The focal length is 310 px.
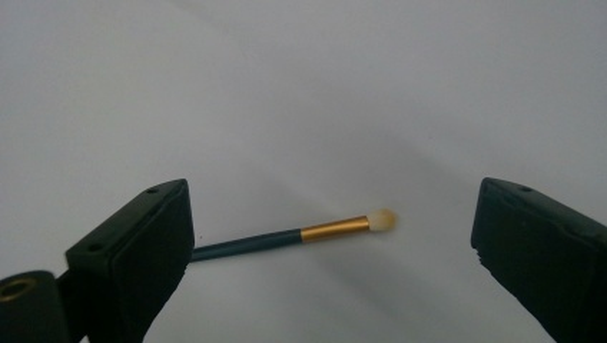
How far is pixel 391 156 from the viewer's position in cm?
17.2

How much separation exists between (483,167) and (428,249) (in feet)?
0.177

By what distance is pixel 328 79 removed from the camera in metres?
0.186

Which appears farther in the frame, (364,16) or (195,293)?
(364,16)

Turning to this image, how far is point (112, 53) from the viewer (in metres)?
0.200

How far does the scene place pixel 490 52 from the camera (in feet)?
0.603

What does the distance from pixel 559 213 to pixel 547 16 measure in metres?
0.183

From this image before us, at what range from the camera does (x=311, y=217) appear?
166mm

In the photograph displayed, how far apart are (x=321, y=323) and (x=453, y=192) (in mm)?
96

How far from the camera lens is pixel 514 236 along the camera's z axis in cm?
7.5

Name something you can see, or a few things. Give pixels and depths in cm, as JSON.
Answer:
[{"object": "loose brush", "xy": [301, 236], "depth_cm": 16.0}]

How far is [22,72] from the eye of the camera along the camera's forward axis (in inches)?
7.88

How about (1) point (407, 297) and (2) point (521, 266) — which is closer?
(2) point (521, 266)

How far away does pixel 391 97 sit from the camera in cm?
18.0

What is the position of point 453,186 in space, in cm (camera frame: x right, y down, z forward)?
(8.0, 0.8, 16.6)

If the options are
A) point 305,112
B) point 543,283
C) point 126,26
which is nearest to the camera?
point 543,283

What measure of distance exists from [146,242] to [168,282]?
0.015 m

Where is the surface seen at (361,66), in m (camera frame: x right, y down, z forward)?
(0.035, -0.063, 0.186)
